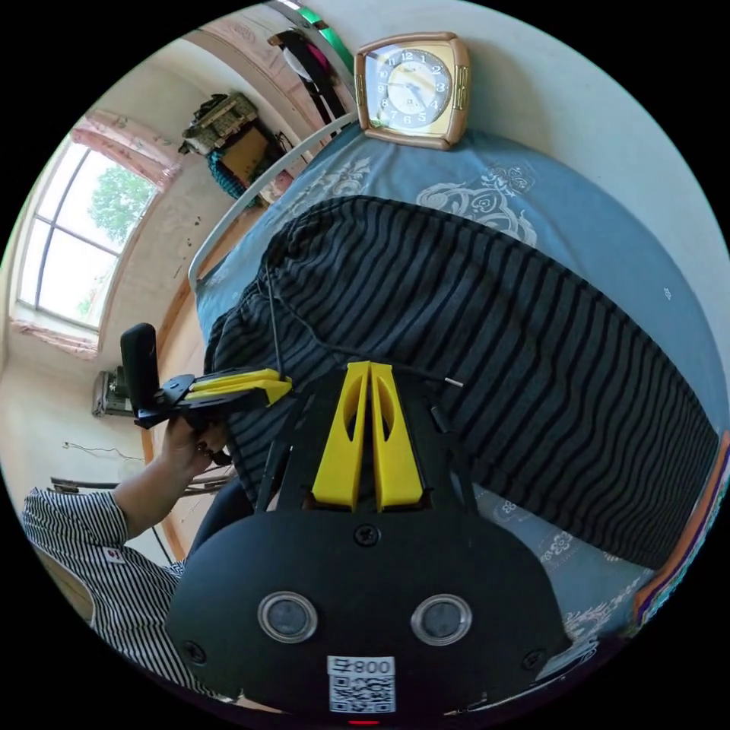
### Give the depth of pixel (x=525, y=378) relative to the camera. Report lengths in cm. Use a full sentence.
From the viewpoint of this photo, pixel (x=525, y=378) is 20.6 centimetres away.

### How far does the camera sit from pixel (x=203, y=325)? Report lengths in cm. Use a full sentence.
The estimated depth of pixel (x=203, y=325) from the camera is 52.6 centimetres.

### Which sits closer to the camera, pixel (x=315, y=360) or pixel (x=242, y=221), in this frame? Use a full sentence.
Looking at pixel (x=315, y=360) and pixel (x=242, y=221), the camera sits closer to pixel (x=315, y=360).

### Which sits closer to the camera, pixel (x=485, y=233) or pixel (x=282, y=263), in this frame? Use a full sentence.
Between pixel (x=485, y=233) and pixel (x=282, y=263), the one more in the foreground is pixel (x=485, y=233).

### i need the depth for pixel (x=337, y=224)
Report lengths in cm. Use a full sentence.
The depth of pixel (x=337, y=224) is 34.0 centimetres.

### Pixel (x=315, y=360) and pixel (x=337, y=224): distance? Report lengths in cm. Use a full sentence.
The distance of pixel (x=315, y=360) from pixel (x=337, y=224) is about 25.8 centimetres.

